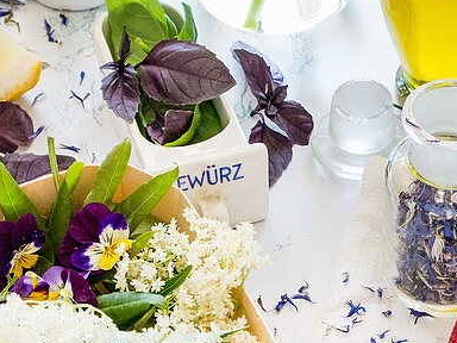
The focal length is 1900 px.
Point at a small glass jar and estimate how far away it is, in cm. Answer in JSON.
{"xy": [448, 198], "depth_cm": 92.2}
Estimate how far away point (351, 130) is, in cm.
100.9
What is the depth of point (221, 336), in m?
0.827
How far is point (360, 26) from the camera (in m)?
1.101
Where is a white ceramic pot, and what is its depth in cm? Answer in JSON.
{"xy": [202, 161], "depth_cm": 94.4}
